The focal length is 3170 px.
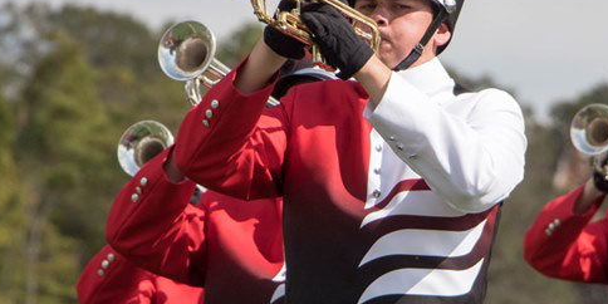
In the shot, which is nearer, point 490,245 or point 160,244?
point 490,245

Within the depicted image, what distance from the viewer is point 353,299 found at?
810 cm

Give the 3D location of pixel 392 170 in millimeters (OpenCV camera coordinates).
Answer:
(236, 49, 8420)

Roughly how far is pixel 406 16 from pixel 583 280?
5.51 meters

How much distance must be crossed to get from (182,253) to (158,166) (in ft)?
4.82

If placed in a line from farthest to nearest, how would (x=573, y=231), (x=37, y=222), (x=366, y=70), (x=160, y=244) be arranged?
(x=37, y=222)
(x=573, y=231)
(x=160, y=244)
(x=366, y=70)

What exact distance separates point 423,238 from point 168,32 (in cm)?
370

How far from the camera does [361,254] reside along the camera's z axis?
818 cm

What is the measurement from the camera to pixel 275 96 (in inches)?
413

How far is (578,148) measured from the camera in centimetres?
1385

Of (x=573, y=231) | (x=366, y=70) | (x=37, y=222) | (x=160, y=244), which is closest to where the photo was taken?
(x=366, y=70)

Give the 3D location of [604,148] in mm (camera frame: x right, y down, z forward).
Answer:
(1296, -13, 13608)

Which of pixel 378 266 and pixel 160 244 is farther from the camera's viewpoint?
pixel 160 244

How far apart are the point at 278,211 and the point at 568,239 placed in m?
2.41

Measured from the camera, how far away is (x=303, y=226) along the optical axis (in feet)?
27.6

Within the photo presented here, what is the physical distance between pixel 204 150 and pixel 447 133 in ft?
2.72

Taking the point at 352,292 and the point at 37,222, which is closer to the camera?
the point at 352,292

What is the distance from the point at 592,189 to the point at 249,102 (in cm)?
539

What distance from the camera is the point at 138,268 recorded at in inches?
493

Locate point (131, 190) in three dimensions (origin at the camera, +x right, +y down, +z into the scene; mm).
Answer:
(-555, 123, 10197)

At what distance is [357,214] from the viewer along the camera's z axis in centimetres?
828

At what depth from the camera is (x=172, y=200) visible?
991 centimetres

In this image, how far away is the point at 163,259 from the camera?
11098mm
